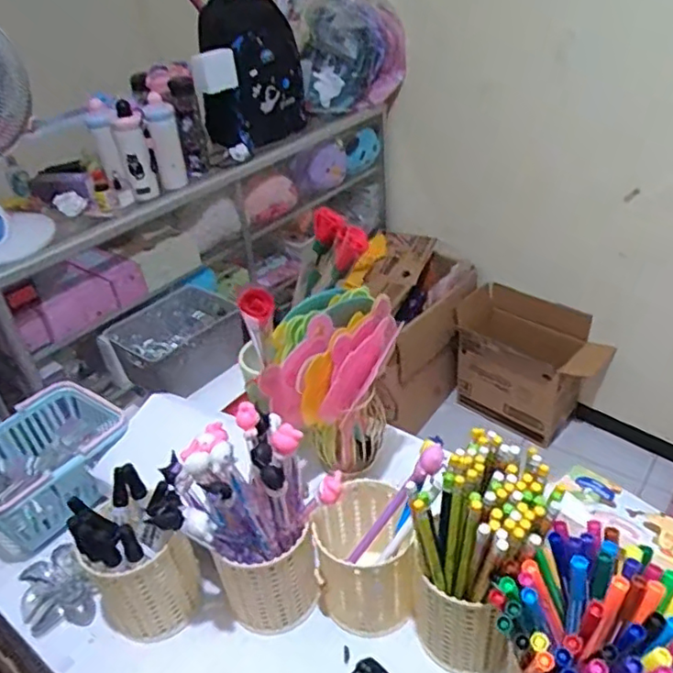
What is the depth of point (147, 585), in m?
0.478
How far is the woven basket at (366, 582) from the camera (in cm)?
50.1
